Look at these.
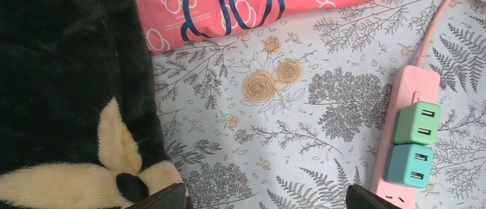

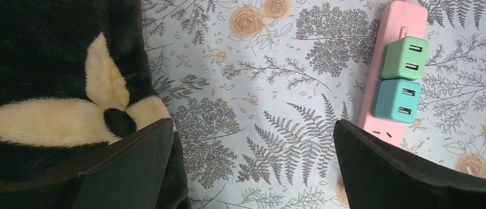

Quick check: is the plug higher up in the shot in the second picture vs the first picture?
yes

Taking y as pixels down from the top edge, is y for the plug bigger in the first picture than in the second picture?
yes

